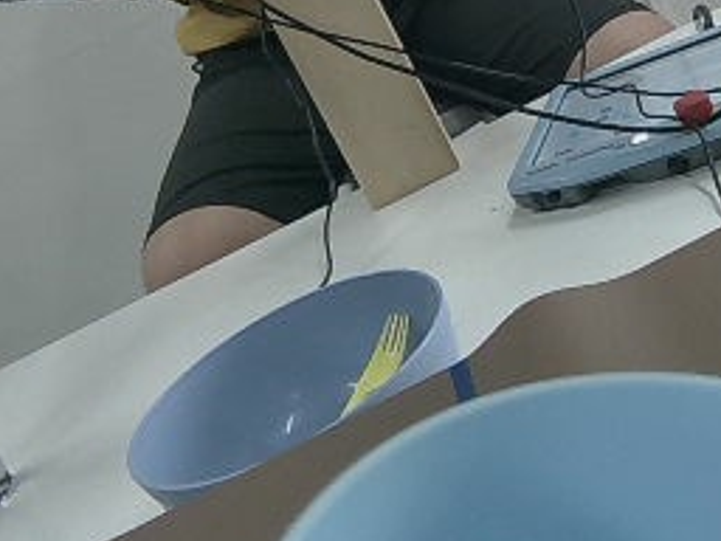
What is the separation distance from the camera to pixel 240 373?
0.832 m

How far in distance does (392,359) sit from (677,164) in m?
0.298

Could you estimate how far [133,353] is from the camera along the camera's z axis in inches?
48.13

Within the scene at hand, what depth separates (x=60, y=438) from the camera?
3.707 feet

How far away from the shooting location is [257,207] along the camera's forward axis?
1424 millimetres

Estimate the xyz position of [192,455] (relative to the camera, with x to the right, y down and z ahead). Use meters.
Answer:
(-0.093, 0.103, 0.781)

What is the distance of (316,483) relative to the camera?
61.6 centimetres

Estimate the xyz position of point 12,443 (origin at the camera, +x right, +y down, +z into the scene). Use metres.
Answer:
(-0.288, 0.142, 1.172)

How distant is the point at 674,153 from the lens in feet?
3.131

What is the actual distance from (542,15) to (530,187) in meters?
0.475

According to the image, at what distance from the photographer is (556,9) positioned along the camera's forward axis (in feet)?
4.728

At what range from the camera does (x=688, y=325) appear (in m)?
0.568

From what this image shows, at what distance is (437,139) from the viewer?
4.011ft

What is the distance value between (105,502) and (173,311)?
12.96 inches

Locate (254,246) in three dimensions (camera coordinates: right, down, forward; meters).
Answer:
(-0.103, -0.025, 1.331)
